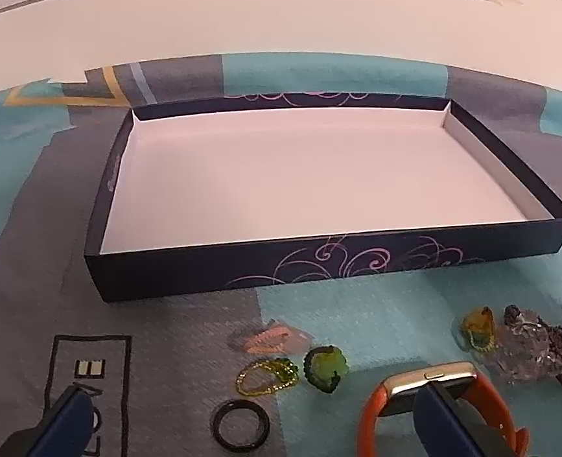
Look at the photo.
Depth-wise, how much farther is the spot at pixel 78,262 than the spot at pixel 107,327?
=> 3.2 centimetres more distance.
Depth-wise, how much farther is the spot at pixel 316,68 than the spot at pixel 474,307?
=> 19.8 centimetres more distance.
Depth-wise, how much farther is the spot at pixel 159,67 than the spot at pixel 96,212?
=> 17.3 centimetres more distance.
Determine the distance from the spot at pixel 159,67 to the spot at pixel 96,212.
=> The distance is about 23.5 centimetres.
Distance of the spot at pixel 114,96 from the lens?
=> I'd say 37.3 centimetres.
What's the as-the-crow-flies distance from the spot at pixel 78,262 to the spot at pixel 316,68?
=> Roughly 30.5 centimetres in a straight line.
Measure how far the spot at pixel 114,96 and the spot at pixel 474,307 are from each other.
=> Best guess: 37.4 centimetres.
